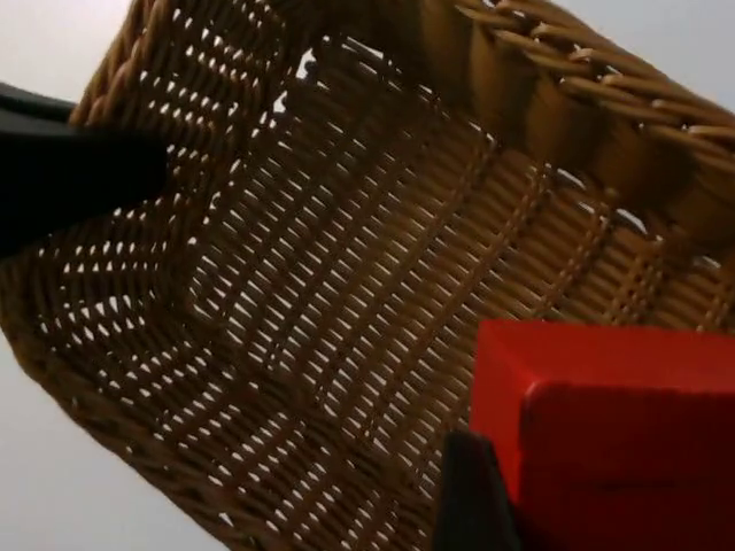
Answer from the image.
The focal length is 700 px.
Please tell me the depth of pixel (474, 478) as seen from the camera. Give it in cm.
9.9
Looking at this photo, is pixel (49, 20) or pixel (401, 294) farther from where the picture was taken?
pixel (49, 20)
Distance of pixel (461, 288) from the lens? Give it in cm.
26.1
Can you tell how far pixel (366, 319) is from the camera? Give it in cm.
27.3
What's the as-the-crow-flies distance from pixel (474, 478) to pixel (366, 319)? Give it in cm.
17.5
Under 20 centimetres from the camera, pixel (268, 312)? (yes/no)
no
